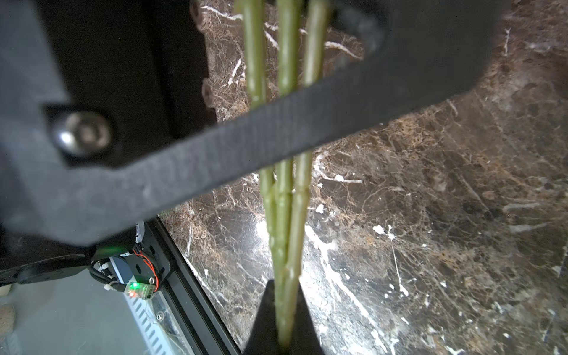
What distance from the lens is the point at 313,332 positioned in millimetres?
65

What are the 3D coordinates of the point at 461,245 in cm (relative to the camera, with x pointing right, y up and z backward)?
(16.3, -5.9, -18.1)

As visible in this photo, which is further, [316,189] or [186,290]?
[186,290]

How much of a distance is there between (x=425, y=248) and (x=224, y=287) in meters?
0.238

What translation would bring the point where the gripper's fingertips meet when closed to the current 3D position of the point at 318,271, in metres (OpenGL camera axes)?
(0.039, -0.049, -0.129)

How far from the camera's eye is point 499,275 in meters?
0.170

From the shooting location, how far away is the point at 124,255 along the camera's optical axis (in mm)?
308

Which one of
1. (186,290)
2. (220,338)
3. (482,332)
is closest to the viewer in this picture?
(482,332)

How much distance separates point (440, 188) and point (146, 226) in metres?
0.390

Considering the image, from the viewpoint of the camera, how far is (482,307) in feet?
0.564

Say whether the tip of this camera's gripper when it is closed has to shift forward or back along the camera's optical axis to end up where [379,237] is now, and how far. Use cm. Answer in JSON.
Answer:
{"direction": "forward", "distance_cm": 11.0}

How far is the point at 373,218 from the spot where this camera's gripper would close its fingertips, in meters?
0.148

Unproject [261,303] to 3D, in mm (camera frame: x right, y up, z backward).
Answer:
(-8, -46, -78)

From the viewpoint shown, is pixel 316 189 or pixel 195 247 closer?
pixel 316 189

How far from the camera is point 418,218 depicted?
195mm

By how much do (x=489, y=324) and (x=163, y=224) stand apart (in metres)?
0.398

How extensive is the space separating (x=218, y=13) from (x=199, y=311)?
419 mm

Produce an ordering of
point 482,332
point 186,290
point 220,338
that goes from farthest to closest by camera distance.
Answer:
point 186,290
point 220,338
point 482,332

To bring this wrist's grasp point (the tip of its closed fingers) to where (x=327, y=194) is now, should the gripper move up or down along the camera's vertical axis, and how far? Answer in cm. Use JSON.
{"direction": "up", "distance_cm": 3.1}

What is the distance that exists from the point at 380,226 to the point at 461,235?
67mm

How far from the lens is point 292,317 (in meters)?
0.066

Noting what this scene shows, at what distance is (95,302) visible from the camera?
348 millimetres

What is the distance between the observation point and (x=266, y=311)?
7.2cm

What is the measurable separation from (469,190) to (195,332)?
358 millimetres

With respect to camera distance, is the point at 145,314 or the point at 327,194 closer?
the point at 327,194

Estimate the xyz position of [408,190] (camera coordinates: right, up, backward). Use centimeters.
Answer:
(12.7, -1.3, -20.0)

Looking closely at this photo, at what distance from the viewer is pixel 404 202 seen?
0.201 metres
